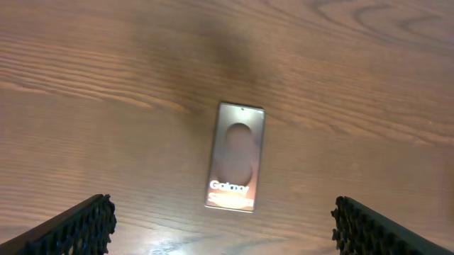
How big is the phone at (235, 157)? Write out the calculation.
Physical size ≈ 16.4 cm
Edge pixels: (229, 209), (242, 106)
Apparent size = √((242 - 229)² + (209 - 106)²) = 104 px
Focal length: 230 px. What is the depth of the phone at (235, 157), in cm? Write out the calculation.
Distance from the camera = focal length · physical size / apparent size = 230 · 16.4 / 104 = 36.3 cm
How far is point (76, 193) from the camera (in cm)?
32.9
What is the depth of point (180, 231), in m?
0.338
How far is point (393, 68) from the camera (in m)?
0.451
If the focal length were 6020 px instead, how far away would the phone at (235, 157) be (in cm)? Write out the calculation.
Distance from the camera = focal length · physical size / apparent size = 6020 · 16.4 / 104 = 949.3 cm
